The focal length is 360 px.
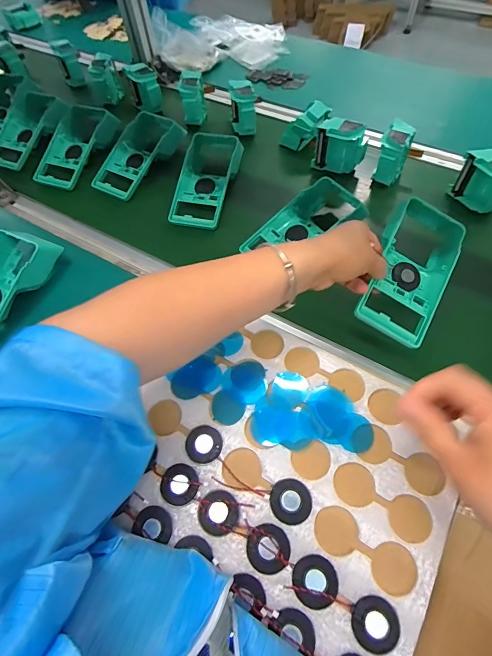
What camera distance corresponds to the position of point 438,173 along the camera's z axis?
60.0 cm

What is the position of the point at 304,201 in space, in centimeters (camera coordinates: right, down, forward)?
(9.0, -19.5, 55.6)

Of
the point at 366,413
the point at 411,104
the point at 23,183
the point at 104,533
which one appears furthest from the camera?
the point at 411,104

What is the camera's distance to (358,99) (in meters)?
1.485

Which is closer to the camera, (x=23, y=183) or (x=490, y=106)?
(x=23, y=183)

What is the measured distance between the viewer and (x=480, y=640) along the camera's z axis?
30.6 centimetres

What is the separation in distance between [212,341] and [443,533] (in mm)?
242

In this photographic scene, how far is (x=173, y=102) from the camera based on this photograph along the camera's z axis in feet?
2.886

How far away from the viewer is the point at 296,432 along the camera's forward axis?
1.085 feet

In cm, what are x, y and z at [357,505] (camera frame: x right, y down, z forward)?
(9.3, 14.8, 30.2)

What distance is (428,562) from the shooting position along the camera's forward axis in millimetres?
281

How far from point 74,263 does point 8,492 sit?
45.5cm

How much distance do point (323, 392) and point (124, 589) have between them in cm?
21.8

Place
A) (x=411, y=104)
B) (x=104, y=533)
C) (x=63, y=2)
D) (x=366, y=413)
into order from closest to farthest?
(x=104, y=533) → (x=366, y=413) → (x=63, y=2) → (x=411, y=104)

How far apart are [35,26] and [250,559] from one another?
1535 millimetres

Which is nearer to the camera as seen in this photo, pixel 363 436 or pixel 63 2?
pixel 363 436

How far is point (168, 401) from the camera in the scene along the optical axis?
1.172 feet

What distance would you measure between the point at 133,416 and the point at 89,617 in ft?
0.357

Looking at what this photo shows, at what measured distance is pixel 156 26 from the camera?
2.562 feet

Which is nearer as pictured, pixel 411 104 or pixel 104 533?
pixel 104 533

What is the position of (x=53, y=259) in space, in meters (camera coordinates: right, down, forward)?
(-0.281, -0.100, 0.527)

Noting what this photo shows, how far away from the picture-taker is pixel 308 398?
13.56 inches

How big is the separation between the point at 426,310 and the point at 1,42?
114.4 cm
